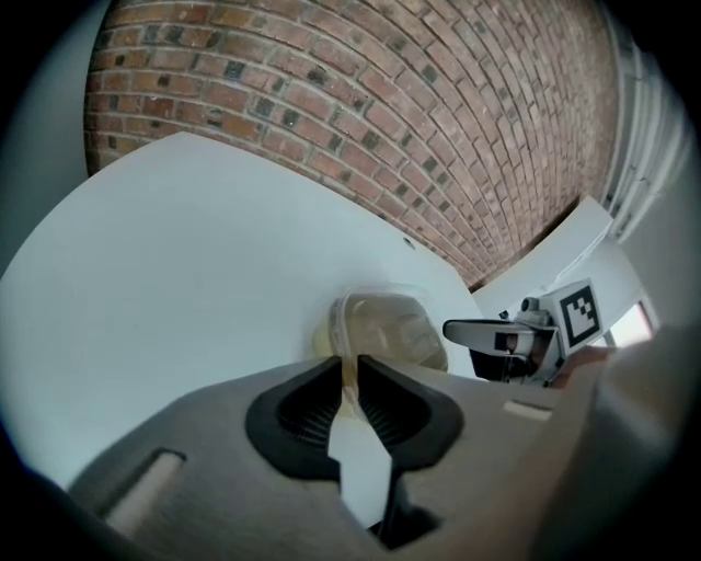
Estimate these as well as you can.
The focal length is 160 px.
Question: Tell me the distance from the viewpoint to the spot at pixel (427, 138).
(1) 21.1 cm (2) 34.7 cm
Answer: 2

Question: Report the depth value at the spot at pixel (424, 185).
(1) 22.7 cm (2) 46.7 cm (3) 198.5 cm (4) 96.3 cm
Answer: 2

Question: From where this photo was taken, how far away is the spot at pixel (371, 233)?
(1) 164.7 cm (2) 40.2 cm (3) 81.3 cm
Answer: 2

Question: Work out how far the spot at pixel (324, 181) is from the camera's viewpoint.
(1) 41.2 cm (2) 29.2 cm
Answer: 1

